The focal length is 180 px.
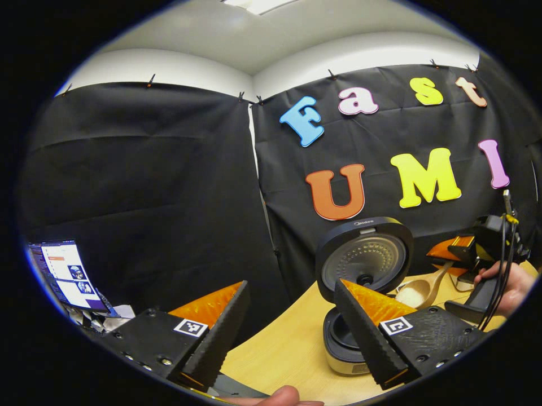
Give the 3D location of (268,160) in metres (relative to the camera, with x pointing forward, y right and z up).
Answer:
(1.070, -0.020, 0.289)

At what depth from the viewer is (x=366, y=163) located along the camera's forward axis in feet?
2.596

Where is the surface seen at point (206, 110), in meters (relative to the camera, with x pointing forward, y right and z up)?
(0.849, -0.381, 0.586)

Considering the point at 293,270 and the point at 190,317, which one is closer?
the point at 190,317

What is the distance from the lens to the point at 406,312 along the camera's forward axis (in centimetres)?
6.6

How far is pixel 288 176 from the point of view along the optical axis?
101.6 cm

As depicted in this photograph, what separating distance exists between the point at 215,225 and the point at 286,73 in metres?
1.703

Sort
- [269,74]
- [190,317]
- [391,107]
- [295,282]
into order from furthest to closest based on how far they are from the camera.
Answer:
[269,74], [295,282], [391,107], [190,317]

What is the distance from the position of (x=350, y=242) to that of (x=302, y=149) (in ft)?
2.629

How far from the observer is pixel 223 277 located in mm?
807

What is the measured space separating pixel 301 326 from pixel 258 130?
1.204 m

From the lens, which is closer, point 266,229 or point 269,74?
point 266,229

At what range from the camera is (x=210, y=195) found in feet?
2.774

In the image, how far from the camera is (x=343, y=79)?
0.822 m

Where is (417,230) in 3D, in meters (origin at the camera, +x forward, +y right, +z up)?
(0.612, 0.657, -0.147)

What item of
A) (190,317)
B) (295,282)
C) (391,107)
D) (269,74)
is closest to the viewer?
(190,317)

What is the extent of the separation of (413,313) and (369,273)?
33.1 cm

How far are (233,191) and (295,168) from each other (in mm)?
373

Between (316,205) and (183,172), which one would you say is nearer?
(183,172)

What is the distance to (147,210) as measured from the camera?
62.0 centimetres

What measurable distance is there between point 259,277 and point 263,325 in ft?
1.249

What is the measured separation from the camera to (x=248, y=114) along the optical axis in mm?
1074

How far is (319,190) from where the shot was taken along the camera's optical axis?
923 millimetres
